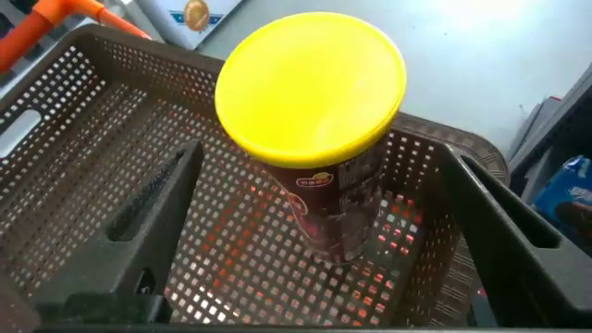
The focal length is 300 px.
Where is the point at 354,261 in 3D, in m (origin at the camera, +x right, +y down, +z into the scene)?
(0.054, 0.082, 0.274)

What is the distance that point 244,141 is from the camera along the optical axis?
0.095 m

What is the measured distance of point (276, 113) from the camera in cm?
9.6

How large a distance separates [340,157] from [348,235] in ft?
0.308

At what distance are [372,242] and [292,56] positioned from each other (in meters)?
0.217

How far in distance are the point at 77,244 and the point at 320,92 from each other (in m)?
0.373

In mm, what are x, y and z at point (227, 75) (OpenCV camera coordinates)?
(-24, -34, 108)

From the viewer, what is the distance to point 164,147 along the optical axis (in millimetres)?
378

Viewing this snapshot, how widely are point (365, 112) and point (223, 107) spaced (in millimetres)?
47

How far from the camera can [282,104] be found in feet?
0.319

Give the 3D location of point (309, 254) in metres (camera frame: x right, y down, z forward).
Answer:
(0.013, 0.079, 0.285)

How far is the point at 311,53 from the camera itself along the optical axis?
0.342 feet

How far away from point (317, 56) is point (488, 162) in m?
0.174

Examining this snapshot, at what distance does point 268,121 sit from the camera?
95mm

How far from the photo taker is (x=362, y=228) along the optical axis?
0.584 ft

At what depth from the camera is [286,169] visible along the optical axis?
0.096 meters

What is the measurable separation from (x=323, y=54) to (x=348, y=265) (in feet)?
0.704

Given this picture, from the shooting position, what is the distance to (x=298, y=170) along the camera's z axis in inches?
3.70
